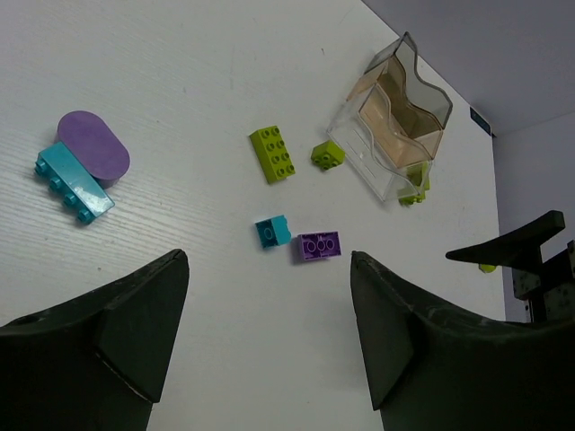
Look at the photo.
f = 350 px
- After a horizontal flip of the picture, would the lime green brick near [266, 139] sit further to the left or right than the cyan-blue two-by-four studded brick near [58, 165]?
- left
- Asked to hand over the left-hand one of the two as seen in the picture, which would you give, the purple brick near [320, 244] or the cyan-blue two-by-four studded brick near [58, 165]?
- the cyan-blue two-by-four studded brick
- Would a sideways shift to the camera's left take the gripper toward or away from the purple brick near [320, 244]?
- away from
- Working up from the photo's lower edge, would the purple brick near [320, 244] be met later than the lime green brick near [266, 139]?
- no
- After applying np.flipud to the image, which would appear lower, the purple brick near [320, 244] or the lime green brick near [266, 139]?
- the lime green brick
